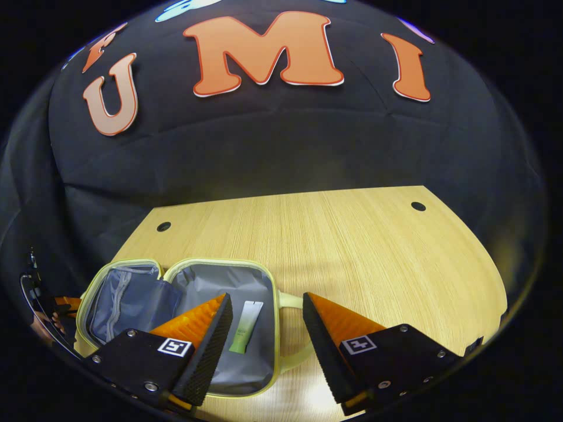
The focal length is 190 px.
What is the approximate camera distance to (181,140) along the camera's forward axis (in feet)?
1.454

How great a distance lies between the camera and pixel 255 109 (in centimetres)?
40.4

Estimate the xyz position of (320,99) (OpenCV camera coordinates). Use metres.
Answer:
(0.104, -0.316, 0.386)

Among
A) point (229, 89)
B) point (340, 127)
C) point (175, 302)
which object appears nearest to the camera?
point (175, 302)

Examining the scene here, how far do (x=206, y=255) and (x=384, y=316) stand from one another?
0.434 metres

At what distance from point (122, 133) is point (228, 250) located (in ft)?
1.757

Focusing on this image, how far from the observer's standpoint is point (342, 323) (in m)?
0.089

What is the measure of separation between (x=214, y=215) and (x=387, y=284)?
527mm

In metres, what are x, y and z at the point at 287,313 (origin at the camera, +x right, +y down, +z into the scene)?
(0.015, 0.212, 0.296)

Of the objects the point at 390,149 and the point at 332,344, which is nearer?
the point at 332,344

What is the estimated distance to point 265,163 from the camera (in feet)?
1.741

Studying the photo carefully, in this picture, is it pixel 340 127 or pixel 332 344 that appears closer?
pixel 332 344

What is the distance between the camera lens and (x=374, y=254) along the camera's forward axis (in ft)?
1.307

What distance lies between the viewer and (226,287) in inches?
13.37

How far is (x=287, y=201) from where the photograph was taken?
0.606 metres

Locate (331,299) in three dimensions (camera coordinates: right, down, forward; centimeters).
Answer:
(9.9, 19.1, 31.6)

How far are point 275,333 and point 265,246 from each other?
10.38 inches

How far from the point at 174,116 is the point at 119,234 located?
0.571m

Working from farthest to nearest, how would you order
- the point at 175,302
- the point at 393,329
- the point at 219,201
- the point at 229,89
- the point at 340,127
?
the point at 219,201 > the point at 340,127 > the point at 229,89 > the point at 175,302 > the point at 393,329

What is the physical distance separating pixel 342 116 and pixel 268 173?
0.288 metres

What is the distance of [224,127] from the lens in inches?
17.05

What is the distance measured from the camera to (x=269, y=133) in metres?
0.456

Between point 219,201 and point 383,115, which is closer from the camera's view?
point 383,115
